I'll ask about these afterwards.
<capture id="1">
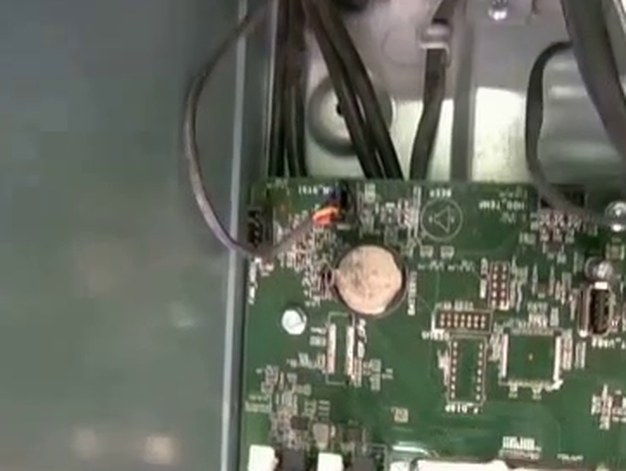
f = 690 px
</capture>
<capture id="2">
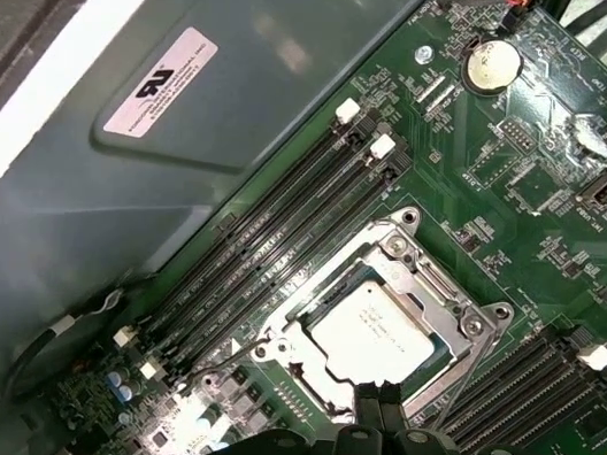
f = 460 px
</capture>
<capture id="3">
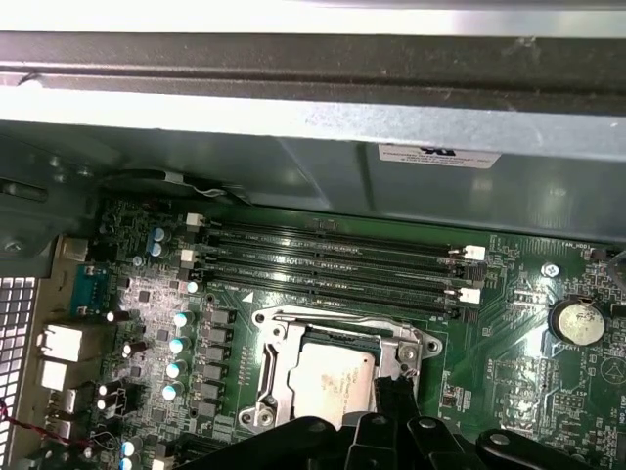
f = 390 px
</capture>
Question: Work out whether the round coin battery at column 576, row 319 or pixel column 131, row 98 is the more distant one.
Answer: the round coin battery at column 576, row 319

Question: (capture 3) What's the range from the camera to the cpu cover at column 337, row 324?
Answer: about 0.206 m

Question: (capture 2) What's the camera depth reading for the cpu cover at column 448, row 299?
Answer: about 0.194 m

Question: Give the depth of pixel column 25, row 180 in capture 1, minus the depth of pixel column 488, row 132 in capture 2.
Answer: -0.069 m

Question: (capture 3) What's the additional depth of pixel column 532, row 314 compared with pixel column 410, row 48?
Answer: about 0.127 m

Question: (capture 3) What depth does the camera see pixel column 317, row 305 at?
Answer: about 0.210 m

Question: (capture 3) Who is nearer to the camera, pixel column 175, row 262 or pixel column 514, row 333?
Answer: pixel column 514, row 333

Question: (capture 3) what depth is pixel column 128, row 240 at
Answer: about 0.237 m

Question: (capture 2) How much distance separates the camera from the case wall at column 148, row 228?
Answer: about 0.176 m

